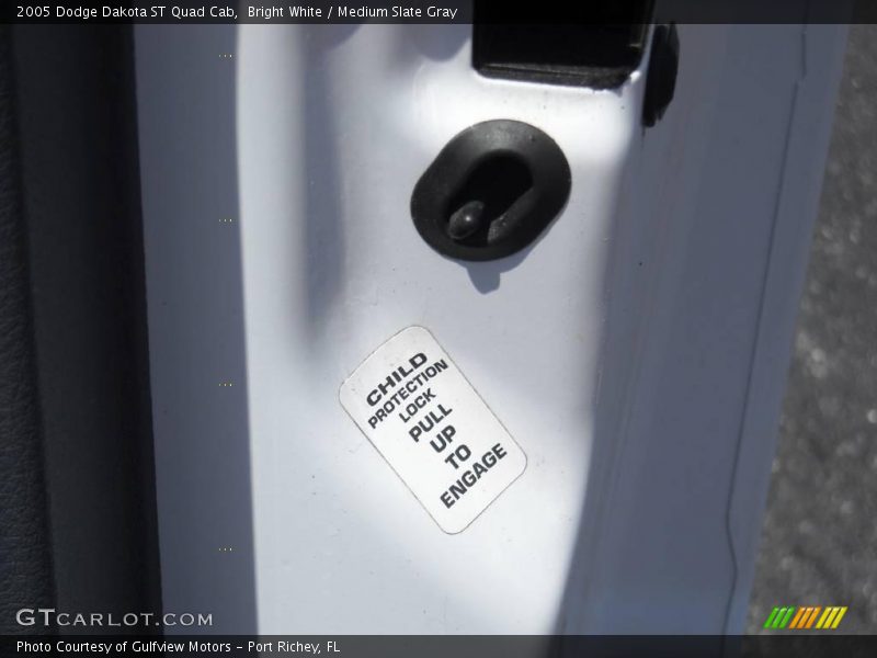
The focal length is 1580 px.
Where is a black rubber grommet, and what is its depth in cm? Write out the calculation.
Location: (491, 191)
Edges: (420, 234), (559, 149)
Size in the image = sqrt((559 - 420)^2 + (234 - 149)^2) = 163 px
Actual size ≈ 4.0 cm
Distance = focal length * actual size / size in the image = 1580 * 4.0 / 163 = 38.8 cm
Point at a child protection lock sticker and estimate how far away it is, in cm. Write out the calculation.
Location: (432, 428)
Edges: (375, 351), (489, 502)
Size in the image = sqrt((489 - 375)^2 + (502 - 351)^2) = 189 px
Actual size ≈ 4.9 cm
Distance = focal length * actual size / size in the image = 1580 * 4.9 / 189 = 41.0 cm
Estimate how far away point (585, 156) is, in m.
0.385
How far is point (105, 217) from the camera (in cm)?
40.1
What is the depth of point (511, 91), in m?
0.386
